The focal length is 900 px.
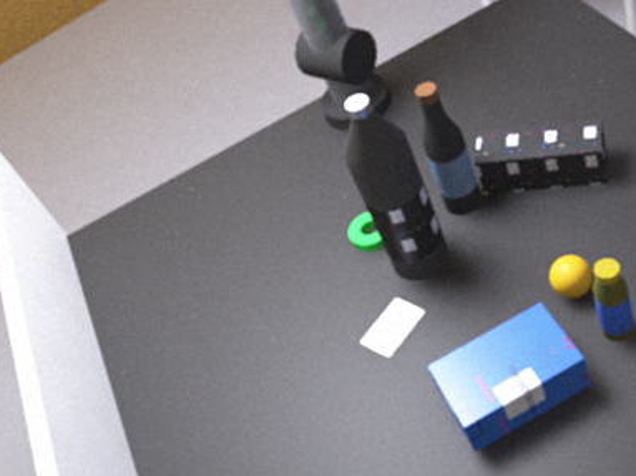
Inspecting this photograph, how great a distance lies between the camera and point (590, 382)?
1096mm

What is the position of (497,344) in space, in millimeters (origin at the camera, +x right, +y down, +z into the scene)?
(225, 134, 1118)

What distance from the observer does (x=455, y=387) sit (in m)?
1.10

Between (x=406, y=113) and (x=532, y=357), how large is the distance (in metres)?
0.62

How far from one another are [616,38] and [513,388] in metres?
0.75

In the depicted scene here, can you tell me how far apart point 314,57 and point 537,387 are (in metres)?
0.72

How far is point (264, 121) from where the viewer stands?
2936 mm

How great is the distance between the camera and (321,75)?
1538 millimetres

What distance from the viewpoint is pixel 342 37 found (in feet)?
4.87

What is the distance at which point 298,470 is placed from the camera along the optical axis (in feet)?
3.85

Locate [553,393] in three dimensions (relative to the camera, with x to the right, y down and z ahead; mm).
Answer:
(288, 191, 1083)

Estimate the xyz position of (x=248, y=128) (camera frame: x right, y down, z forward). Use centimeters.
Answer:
(-22.5, -35.7, 294.2)

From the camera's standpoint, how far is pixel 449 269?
51.36 inches

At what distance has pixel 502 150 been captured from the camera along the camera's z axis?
4.361 feet

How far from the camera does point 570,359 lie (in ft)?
3.50
